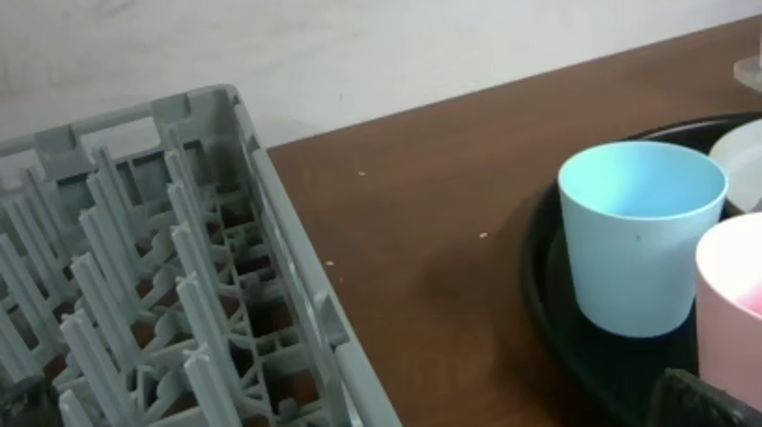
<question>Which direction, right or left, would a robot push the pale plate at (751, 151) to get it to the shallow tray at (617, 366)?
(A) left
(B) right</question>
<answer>(A)</answer>
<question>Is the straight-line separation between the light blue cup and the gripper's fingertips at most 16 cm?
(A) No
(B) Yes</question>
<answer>(A)</answer>
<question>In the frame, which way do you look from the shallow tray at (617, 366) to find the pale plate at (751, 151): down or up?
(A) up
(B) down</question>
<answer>(A)</answer>
